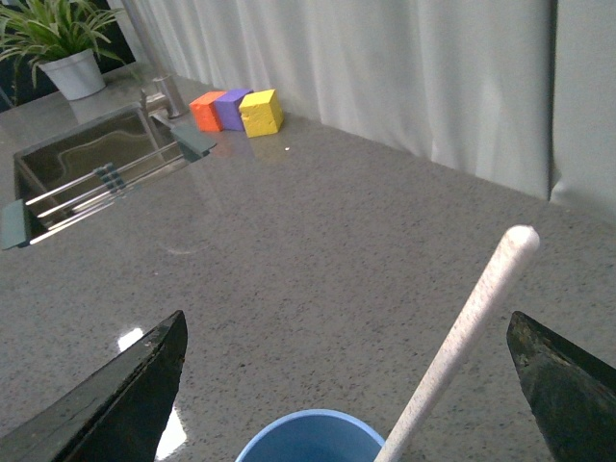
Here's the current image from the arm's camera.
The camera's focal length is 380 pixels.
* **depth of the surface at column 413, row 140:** 21 inches
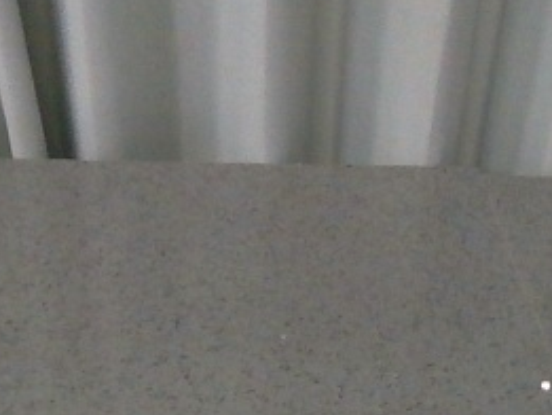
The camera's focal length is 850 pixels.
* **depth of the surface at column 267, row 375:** 19 inches
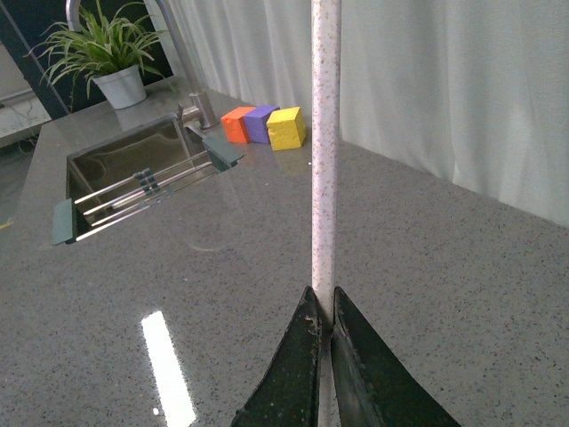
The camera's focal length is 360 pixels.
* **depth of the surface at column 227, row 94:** 44 inches
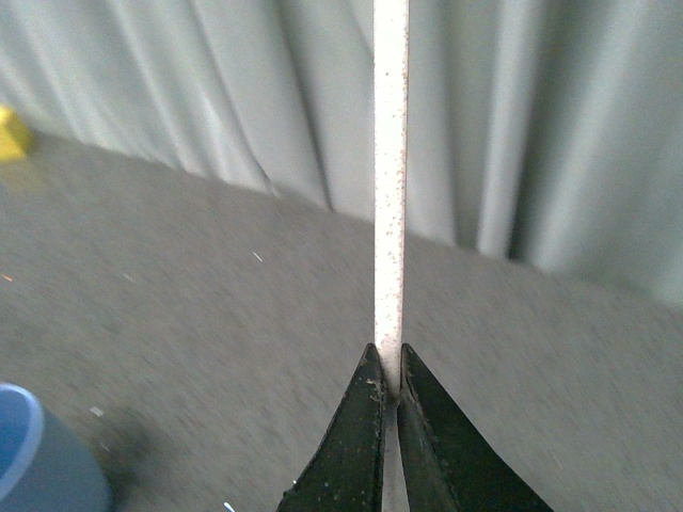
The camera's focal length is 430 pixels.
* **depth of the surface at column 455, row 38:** 13 inches
